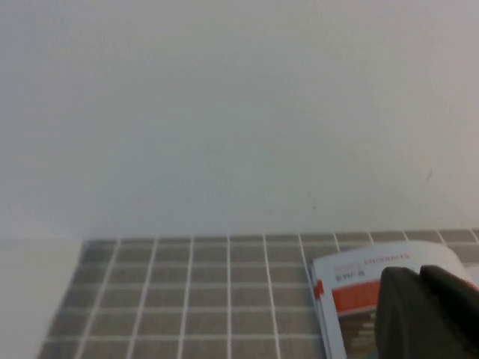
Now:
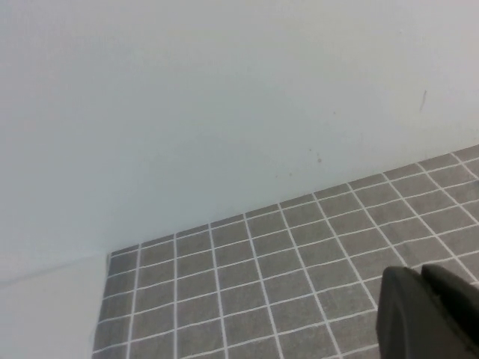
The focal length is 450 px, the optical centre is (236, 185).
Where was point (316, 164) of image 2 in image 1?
[309, 208]
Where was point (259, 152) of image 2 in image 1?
[259, 182]
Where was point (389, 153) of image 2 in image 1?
[380, 215]
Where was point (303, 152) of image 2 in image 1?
[300, 194]
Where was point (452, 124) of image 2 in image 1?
[446, 204]
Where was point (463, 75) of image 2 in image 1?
[469, 162]
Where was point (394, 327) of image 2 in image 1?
on the gripper
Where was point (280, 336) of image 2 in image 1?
out of view
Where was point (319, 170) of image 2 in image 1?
[311, 214]
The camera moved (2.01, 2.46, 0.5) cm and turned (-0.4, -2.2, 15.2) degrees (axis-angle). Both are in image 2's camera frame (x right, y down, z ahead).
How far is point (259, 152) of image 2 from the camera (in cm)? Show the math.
Same point in image 1: (259, 182)
Lens distortion: small
Without the rotation = (259, 182) rotated by (0.4, 2.2, -15.2) degrees = (274, 171)
Parallax in y = 171 - 152 = 19 px
Pixels from centre = 171 - 185 = -14 px
Depth = (focal length * move down - pixels from centre * move ahead) / parallax = (450 * 2.46 - (-14) * 0.5) / 19 = (1107 - (-7)) / 19 = 1114 / 19 = 58.6 cm
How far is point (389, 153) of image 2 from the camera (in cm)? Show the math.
Same point in image 1: (380, 215)
Lens distortion: small
Without the rotation = (380, 215) rotated by (0.4, 2.2, -15.2) degrees = (402, 171)
Parallax in y = 171 - 153 = 18 px
Pixels from centre = 171 - 185 = -14 px
Depth = (focal length * move down - pixels from centre * move ahead) / parallax = (450 * 2.46 - (-14) * 0.5) / 18 = (1107 - (-7)) / 18 = 1114 / 18 = 61.9 cm
